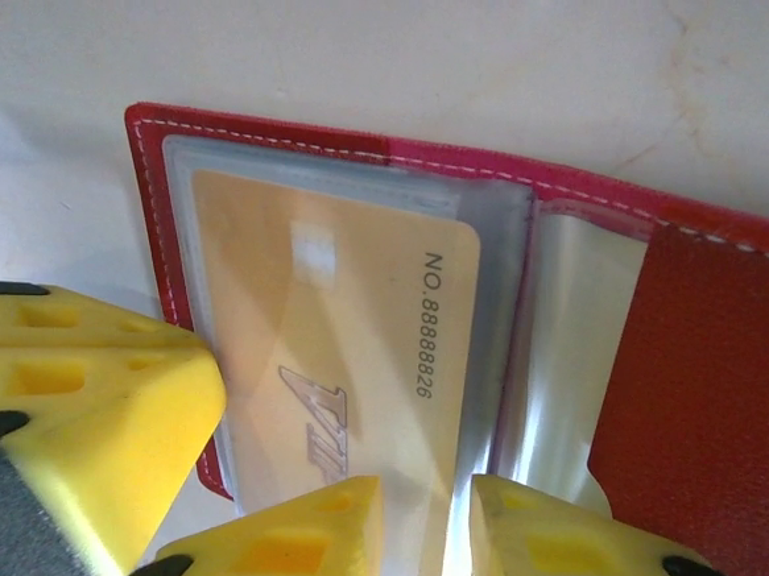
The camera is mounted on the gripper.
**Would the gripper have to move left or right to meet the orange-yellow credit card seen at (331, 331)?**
left

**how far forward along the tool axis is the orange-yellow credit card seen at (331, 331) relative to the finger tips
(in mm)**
8

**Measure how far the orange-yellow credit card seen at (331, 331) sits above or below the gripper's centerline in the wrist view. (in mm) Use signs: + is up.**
31

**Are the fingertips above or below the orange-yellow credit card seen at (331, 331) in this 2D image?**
below

